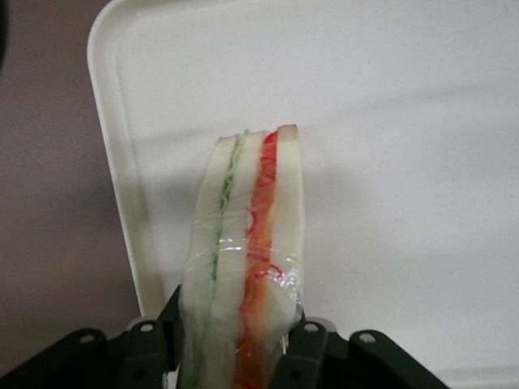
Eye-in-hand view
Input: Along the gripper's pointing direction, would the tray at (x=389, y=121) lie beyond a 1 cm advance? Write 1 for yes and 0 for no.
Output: 1
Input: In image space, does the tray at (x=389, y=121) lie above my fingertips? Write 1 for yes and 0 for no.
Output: 1
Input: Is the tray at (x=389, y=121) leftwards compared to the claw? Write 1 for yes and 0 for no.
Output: 0
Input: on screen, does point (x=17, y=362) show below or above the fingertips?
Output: below
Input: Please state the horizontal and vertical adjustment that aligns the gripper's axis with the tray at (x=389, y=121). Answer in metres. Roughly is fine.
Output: 0.09 right; 0.09 up
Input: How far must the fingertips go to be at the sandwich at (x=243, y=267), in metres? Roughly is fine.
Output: 0.05
